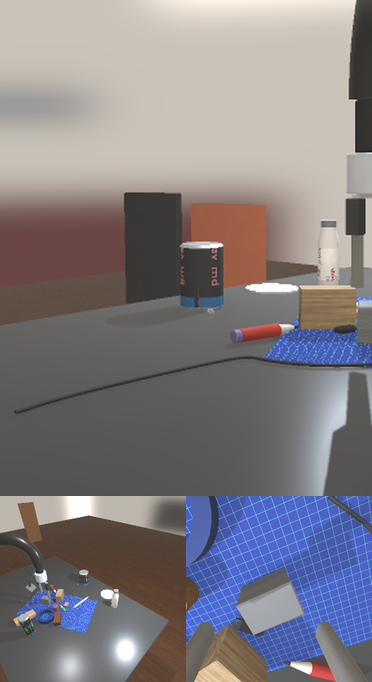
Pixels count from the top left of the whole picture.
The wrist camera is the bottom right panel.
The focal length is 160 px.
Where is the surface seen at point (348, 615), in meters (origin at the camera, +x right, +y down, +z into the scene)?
(0.086, 0.034, 0.205)

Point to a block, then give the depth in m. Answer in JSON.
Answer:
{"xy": [269, 602], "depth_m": 0.133}

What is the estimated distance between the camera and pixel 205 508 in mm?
125

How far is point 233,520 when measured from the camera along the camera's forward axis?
15.2 cm

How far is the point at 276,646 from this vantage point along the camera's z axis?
0.21 meters

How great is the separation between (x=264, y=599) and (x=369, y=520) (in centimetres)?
13.3

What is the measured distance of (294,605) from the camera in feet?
0.45

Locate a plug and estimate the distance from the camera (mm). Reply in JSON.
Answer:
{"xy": [243, 627], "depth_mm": 186}

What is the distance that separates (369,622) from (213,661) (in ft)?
0.62

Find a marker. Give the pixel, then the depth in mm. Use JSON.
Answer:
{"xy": [313, 669], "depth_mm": 211}

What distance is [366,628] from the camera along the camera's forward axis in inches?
8.44

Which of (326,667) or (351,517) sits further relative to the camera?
(326,667)

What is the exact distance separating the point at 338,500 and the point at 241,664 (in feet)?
0.62

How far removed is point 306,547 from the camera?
16.9 centimetres

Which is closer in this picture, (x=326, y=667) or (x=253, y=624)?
(x=253, y=624)

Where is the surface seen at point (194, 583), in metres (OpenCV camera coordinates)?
(-0.092, -0.006, 0.167)

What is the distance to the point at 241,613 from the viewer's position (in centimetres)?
13.4

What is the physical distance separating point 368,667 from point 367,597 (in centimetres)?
11.6

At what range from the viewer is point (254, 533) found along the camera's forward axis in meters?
0.16
